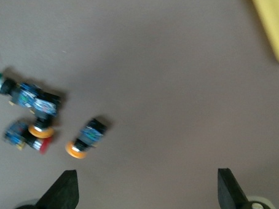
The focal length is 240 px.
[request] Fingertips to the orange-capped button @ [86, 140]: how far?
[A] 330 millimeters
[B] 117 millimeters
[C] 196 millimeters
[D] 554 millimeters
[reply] A
